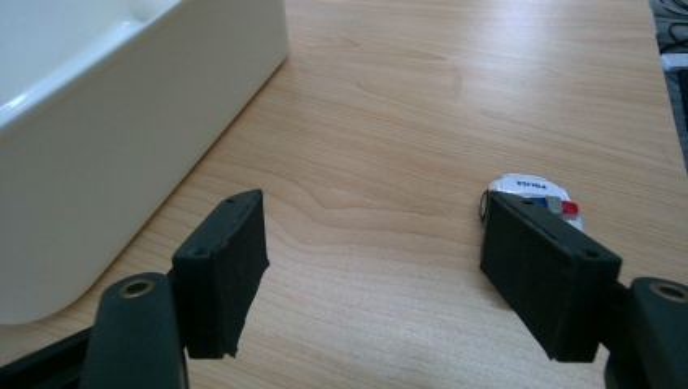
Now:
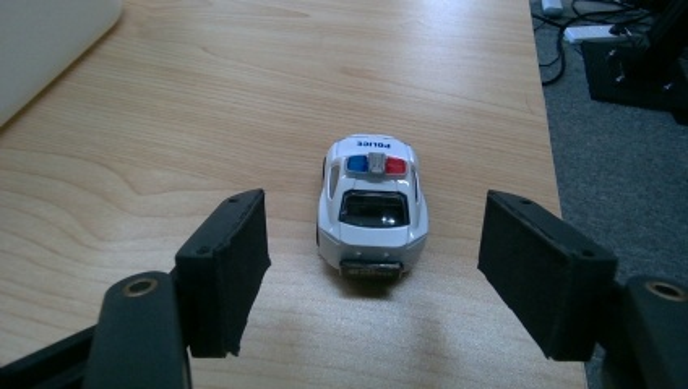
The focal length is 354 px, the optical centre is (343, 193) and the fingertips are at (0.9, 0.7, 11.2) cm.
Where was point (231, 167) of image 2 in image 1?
[396, 191]
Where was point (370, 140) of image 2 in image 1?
[527, 180]
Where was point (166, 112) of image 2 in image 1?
[335, 139]
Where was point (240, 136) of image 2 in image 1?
[401, 165]
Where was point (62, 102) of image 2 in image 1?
[251, 126]
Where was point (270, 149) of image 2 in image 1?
[428, 179]
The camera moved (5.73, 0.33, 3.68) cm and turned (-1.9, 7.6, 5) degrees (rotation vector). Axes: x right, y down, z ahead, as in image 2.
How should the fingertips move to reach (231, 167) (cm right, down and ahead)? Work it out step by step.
Same point in image 1: (396, 191)
Lens distortion: small
Without the rotation = (396, 191) rotated by (1.9, -7.6, -5) degrees = (348, 177)
Disparity in x = 348 - 231 = 117 px
Pixels from centre = 348 - 343 = 5 px
Depth = (focal length * move right - pixels from centre * move ahead) / disparity = (354 * 5.73 - 5 * 3.68) / 117 = (2028.42 - 18.4) / 117 = 2010.02 / 117 = 17.2 cm
Right of the camera = (x - centre x) * depth / focal length = (231 - 343) * 17.2 / 354 = -5.4 cm
Down from the camera = (y - centre y) * depth / focal length = (167 - 193) * 17.2 / 354 = -1.3 cm
From the fingertips = (right, down, depth) - fingertips = (-5.4, -1.3, 17.2) - (0.9, 0.7, 11.2) = (-6.3, -2.0, 6.0) cm
Between the fingers? no
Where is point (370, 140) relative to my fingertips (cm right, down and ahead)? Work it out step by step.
Same point in image 1: (527, 180)
Lens distortion: small
Without the rotation = (527, 180) rotated by (1.9, -7.6, -5) degrees = (469, 156)
Disparity in x = 469 - 370 = 99 px
Pixels from centre = 469 - 343 = 126 px
Depth = (focal length * move right - pixels from centre * move ahead) / disparity = (354 * 5.73 - 126 * 3.68) / 99 = (2028.42 - 463.68) / 99 = 1564.74 / 99 = 15.8 cm
Right of the camera = (x - centre x) * depth / focal length = (370 - 343) * 15.8 / 354 = 1.2 cm
Down from the camera = (y - centre y) * depth / focal length = (140 - 193) * 15.8 / 354 = -2.4 cm
From the fingertips = (right, down, depth) - fingertips = (1.2, -2.4, 15.8) - (0.9, 0.7, 11.2) = (0.3, -3.1, 4.6) cm
Between the fingers? no
